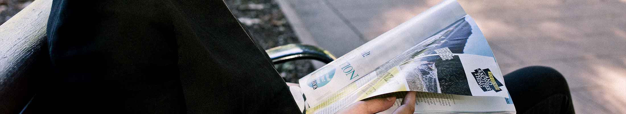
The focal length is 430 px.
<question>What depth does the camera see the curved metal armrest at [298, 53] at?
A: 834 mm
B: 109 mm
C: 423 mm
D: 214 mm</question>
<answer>A</answer>
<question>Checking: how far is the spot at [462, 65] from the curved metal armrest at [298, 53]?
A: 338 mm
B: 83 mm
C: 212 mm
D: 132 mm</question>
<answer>A</answer>
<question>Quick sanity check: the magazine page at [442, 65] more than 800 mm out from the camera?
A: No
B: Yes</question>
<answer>A</answer>
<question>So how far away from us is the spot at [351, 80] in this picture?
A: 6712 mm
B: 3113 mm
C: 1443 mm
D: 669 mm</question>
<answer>D</answer>
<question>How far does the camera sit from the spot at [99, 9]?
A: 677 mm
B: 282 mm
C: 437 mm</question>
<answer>C</answer>
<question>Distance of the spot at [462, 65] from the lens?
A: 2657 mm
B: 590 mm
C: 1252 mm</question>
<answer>B</answer>
